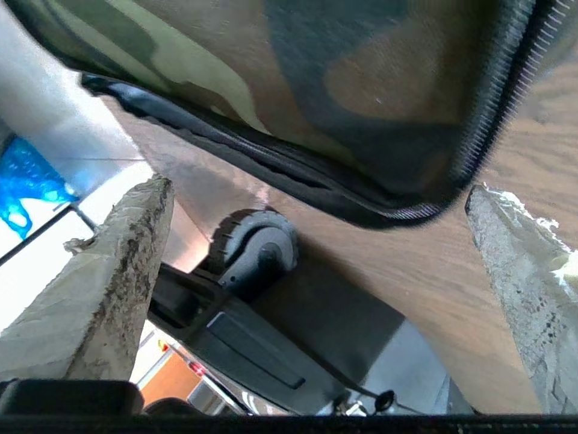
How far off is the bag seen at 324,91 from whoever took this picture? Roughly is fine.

18cm, roughly.

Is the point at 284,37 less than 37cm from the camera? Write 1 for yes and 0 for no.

1

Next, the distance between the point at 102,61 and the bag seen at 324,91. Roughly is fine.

About 17cm apart.

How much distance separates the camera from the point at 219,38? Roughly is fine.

Somewhere near 19cm.

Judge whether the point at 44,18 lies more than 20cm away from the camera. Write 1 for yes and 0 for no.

1

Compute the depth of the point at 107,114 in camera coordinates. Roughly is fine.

About 80cm from the camera.

